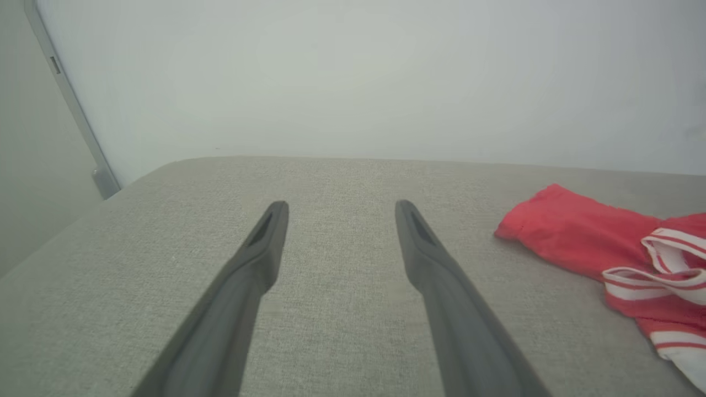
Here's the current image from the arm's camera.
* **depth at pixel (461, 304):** 6.6 centimetres
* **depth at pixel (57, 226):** 61.6 centimetres
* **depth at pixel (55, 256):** 27.7 centimetres
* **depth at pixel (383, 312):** 21.0 centimetres
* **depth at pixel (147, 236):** 29.2 centimetres
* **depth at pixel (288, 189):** 36.3 centimetres
